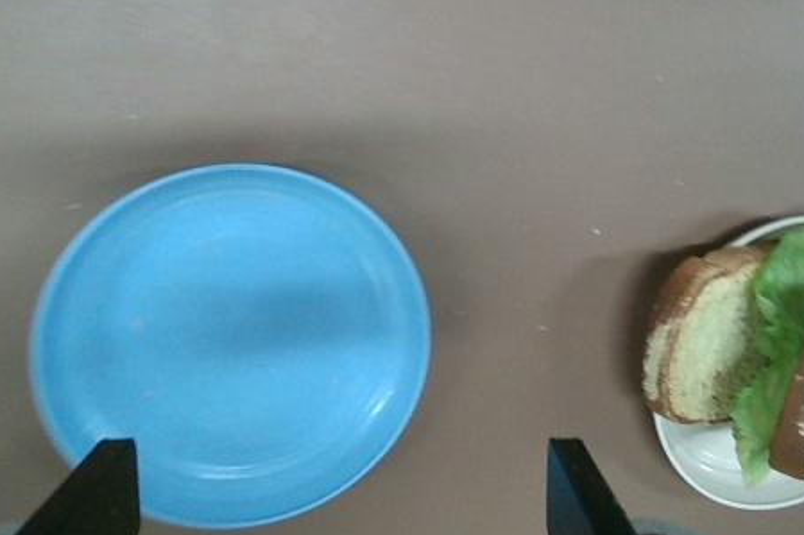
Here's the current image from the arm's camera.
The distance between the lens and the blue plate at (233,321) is 0.369 m.
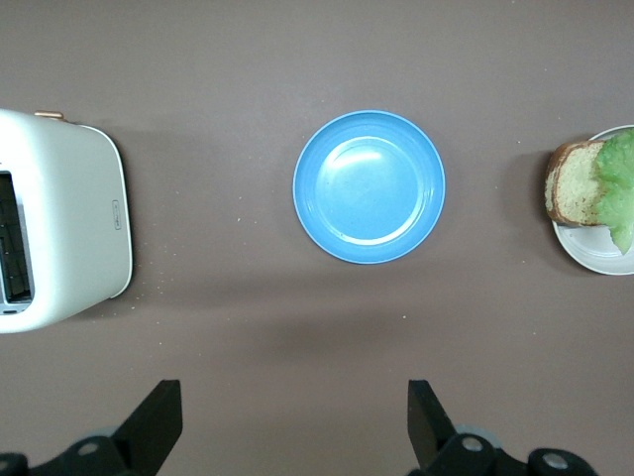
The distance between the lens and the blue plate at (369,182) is 0.513 m.
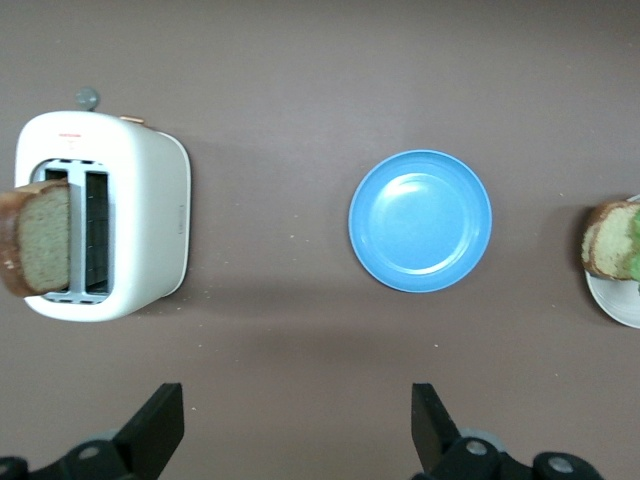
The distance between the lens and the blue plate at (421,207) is 0.550 m.
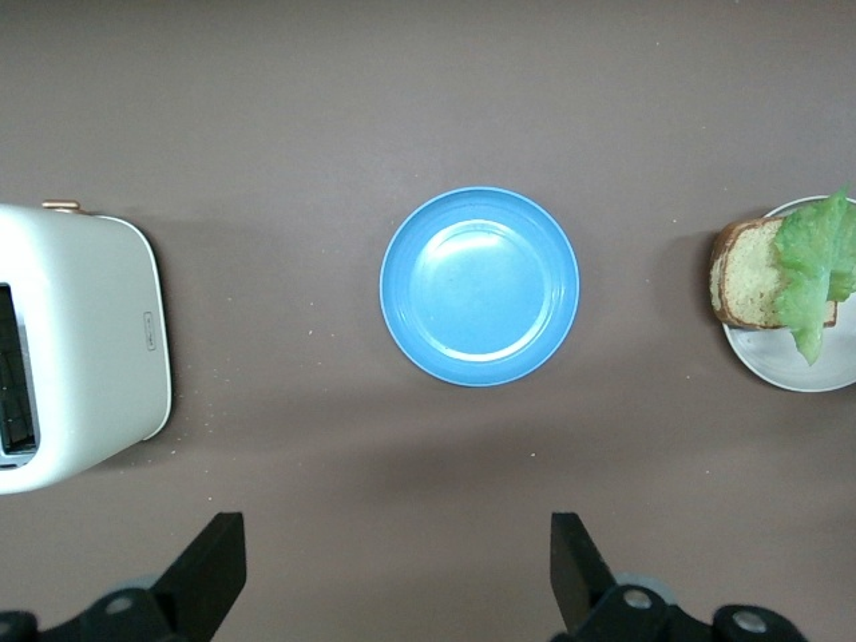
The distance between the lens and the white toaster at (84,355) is 0.406 m.
